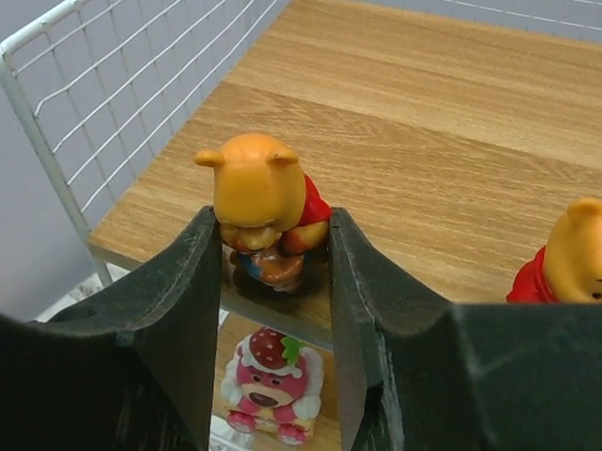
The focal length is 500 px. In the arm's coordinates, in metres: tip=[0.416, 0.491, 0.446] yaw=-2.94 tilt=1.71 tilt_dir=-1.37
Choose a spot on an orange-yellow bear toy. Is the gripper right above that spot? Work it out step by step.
Orange-yellow bear toy: pixel (273, 214)
Spot straight below the gripper: (285, 405)
Gap right in the image: about 0.000 m
Gap up in the image: about -0.019 m, ignoring height (the point only appears above the landing spot because of the viewpoint)
Image right, in the arm's axes = (cos(yaw), sin(yaw)) = (cos(-2.94), sin(-2.94)) = (-0.980, -0.200)
Image up, in the arm's axes = (-sin(yaw), cos(yaw)) = (0.200, -0.980)
Move = gap right * image right + gap up * image up = 0.000 * (-0.980, -0.200) + (-0.019) * (0.200, -0.980) = (-0.004, 0.019) m
Goal = tip + move = (0.416, 0.491) + (-0.004, 0.019) = (0.412, 0.510) m
Distance to move = sqrt((-0.004)^2 + 0.019^2) = 0.019 m
Lined up (within 0.02 m)? 0.019 < 0.02, so yes
